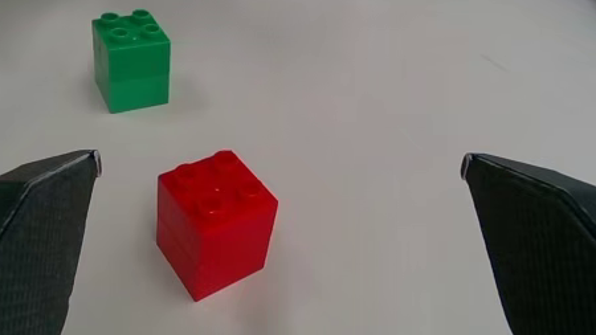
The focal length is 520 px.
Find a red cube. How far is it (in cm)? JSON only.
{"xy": [217, 211], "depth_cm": 16.3}
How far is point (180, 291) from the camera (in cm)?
18.2
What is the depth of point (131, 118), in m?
0.251
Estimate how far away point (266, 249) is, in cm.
18.7
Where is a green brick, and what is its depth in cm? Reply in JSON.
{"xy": [131, 45], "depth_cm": 23.8}
